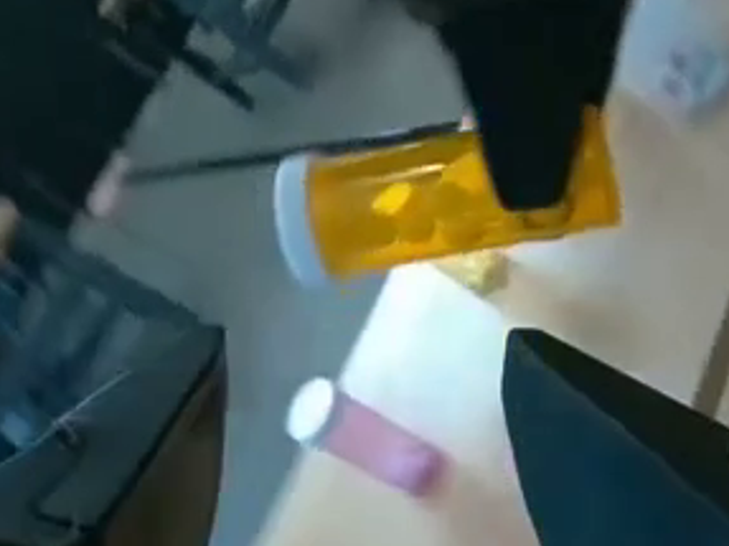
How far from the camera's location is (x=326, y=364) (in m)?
2.361

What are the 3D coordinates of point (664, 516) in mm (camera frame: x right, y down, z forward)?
(25, 20, 72)

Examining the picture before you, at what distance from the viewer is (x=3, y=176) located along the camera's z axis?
3134mm

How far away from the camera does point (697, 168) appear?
12.78 inches

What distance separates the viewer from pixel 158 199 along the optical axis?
3567 mm

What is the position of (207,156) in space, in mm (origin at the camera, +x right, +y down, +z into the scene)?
(-720, -532, 3674)

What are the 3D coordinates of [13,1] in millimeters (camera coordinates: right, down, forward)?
(-1400, -1084, 3124)

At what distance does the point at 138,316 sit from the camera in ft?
10.765

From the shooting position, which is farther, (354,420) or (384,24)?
(384,24)

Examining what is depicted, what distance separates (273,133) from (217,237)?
22.20 inches

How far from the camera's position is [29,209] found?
319.0 cm

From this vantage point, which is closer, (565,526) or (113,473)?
(113,473)

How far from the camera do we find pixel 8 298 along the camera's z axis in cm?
306.4

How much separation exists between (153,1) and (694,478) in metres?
3.615

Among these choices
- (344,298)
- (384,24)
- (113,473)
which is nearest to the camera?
(113,473)

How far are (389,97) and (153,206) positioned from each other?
3.955ft

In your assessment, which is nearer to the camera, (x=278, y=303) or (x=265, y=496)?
(x=265, y=496)

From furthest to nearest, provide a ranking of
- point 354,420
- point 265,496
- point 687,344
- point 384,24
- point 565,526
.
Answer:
point 384,24 > point 265,496 > point 354,420 > point 687,344 > point 565,526

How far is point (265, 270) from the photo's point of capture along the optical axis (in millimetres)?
2989

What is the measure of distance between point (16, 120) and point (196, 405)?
3.420 m

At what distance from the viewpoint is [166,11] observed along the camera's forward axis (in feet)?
11.121

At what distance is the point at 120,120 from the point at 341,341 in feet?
5.314

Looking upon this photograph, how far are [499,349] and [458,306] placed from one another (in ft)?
0.137
